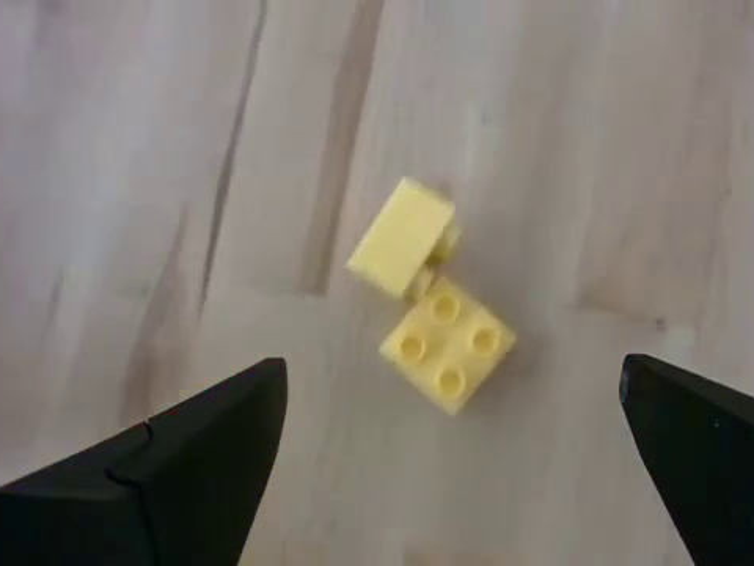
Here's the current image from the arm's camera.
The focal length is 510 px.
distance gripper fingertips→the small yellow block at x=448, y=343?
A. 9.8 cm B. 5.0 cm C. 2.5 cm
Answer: B
